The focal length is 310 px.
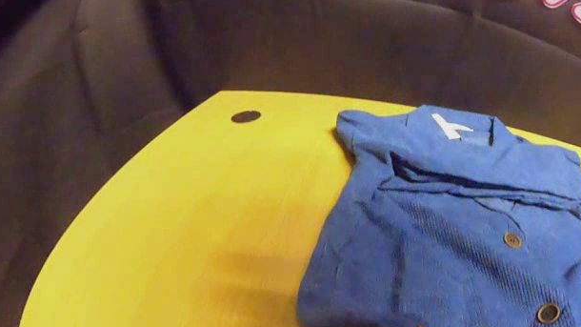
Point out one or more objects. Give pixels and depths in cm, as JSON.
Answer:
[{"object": "blue corduroy button-front garment", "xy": [484, 258], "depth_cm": 22.6}, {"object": "pale yellow wooden table", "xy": [177, 258], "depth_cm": 28.9}]

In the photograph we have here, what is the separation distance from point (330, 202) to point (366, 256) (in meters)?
0.094

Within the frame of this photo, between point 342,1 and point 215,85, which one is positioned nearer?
point 342,1

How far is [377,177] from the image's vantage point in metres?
0.337

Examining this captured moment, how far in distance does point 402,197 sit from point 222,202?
210 millimetres

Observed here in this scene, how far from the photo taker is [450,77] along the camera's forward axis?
0.514 metres

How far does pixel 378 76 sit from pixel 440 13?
18.8 cm

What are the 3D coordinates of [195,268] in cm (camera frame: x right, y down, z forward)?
(-10.0, 10.6, 27.6)

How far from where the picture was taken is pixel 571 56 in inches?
14.44

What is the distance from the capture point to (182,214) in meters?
0.348

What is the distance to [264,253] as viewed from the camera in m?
0.283

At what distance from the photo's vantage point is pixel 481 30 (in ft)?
1.411

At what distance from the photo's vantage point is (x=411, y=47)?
19.94 inches

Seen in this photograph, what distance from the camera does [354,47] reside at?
0.548 m

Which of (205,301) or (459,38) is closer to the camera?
(205,301)

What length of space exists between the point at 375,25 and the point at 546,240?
1.617 ft

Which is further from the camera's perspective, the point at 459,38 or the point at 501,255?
the point at 459,38

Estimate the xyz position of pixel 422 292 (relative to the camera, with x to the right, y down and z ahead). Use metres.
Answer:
(0.105, 0.121, 0.213)
